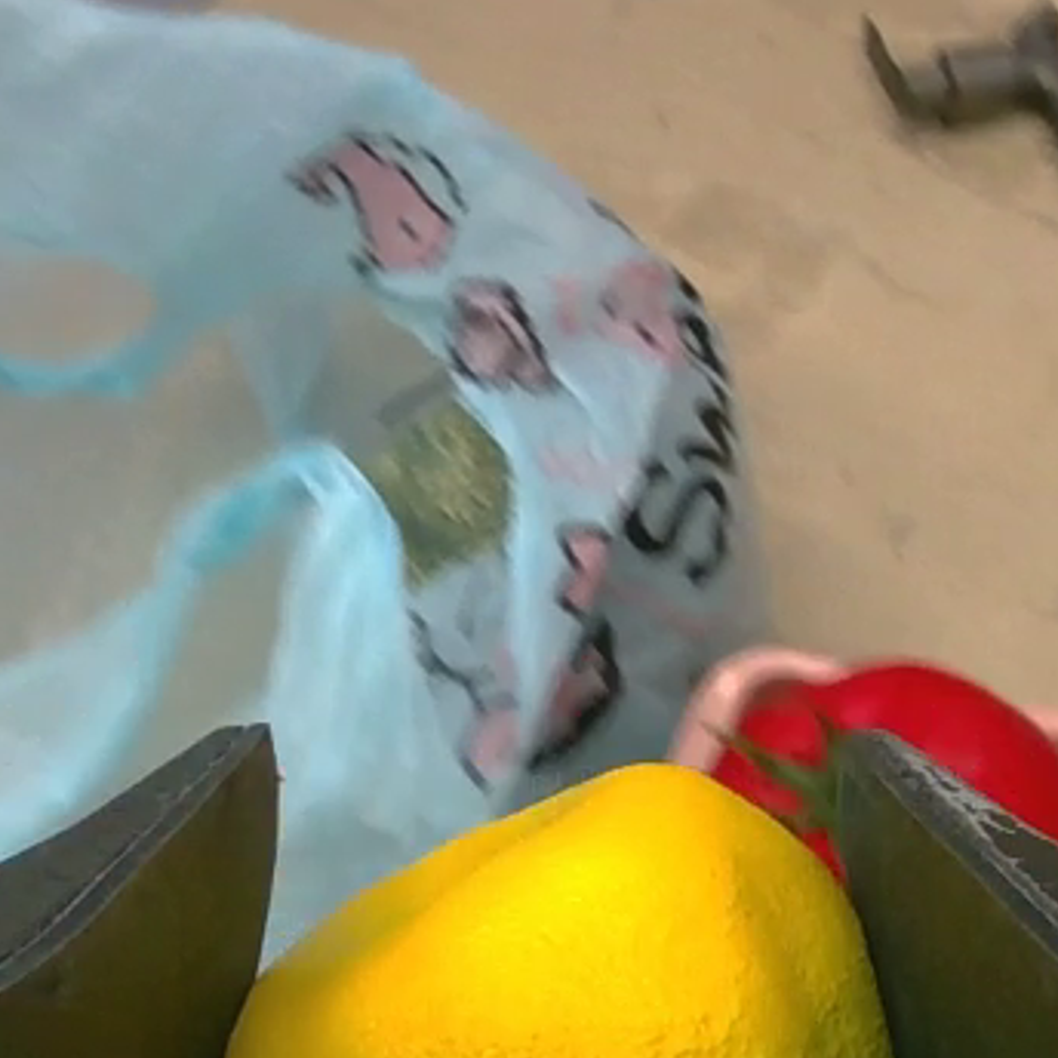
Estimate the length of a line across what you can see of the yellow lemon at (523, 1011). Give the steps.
Physical size ≈ 5.5 cm
Edge pixels: (244, 1011), (881, 1011)
Size in the image = 881 − 244 = 637 px
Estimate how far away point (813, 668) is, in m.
0.324
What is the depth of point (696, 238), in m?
0.537
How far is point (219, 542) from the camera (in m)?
0.277
